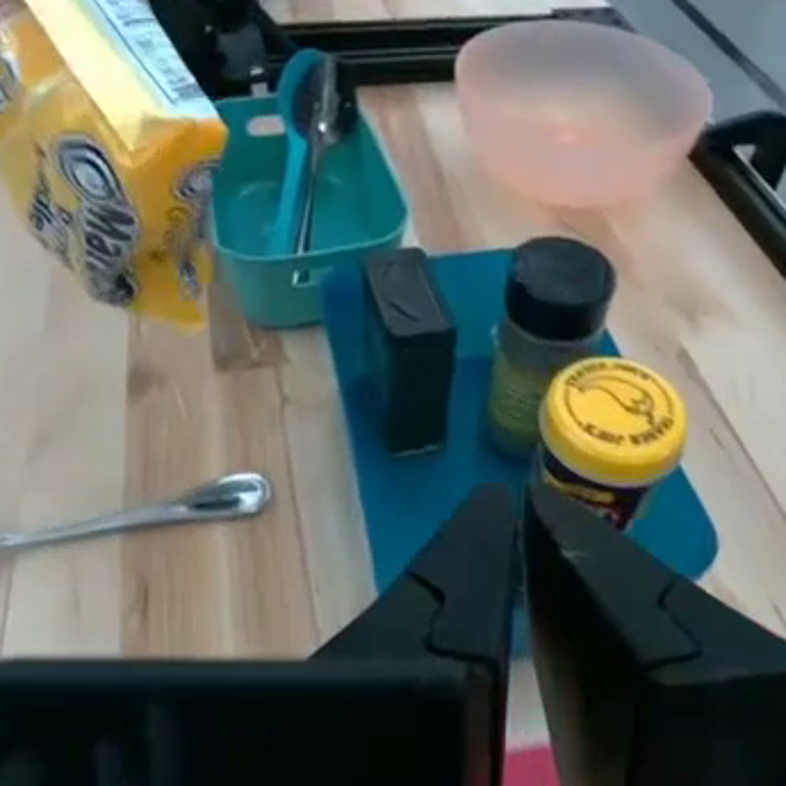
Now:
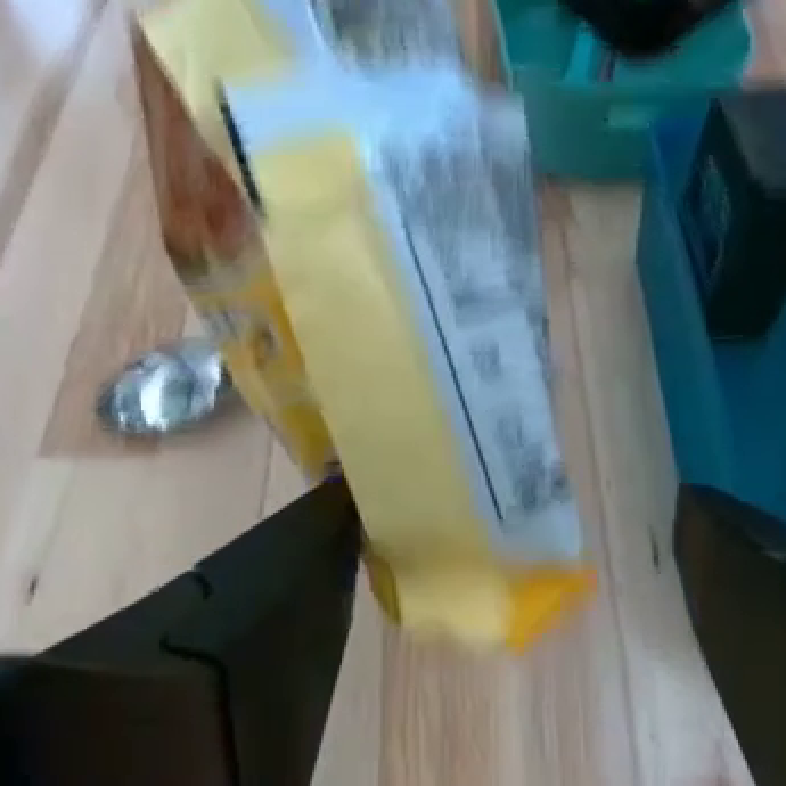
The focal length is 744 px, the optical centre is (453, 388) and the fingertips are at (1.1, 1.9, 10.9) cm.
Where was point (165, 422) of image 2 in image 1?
out of view
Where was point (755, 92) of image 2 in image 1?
[404, 249]
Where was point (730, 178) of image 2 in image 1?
[378, 325]
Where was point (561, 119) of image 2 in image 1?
[261, 285]
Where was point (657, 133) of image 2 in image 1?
[324, 293]
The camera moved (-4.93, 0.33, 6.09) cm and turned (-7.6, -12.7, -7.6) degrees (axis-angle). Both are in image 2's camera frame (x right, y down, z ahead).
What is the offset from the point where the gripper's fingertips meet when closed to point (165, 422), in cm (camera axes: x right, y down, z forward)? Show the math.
Same point in image 1: out of view, so can't triangulate
Estimated depth ≈ 27.8 cm
Right of the camera = (x − centre x) × depth / focal length = (165 − 453) × 27.8 / 744 = -10.8 cm
Down from the camera = (y − centre y) × depth / focal length = (422 − 388) × 27.8 / 744 = 1.3 cm
From the fingertips = (right, down, depth) − fingertips = (-10.8, 1.3, 27.8) − (1.1, 1.9, 10.9) = (-11.9, -0.6, 16.9) cm
Between the fingers? no
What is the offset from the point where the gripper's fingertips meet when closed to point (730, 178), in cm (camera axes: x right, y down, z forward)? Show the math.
Same point in image 1: (378, 325)
Lens distortion: small
With the camera's turn undone = (378, 325) rotated by (7.6, 12.7, 7.6) degrees = (559, 225)
Parallax in x = 559 − 730 = -171 px
Pixels from centre = 559 − 453 = 106 px
Depth = (focal length × move right − pixels from centre × move ahead) / parallax = (744 × (-4.93) − 106 × 6.09) / (-171) = (-3667.92 − 645.54) / (-171) = -4313.46 / (-171) = 25.2 cm
Right of the camera = (x − centre x) × depth / focal length = (730 − 453) × 25.2 / 744 = 9.4 cm
Down from the camera = (y − centre y) × depth / focal length = (178 − 388) × 25.2 / 744 = -7.1 cm
From the fingertips = (right, down, depth) − fingertips = (9.4, -7.1, 25.2) − (1.1, 1.9, 10.9) = (8.3, -9.0, 14.3) cm
Between the fingers? no
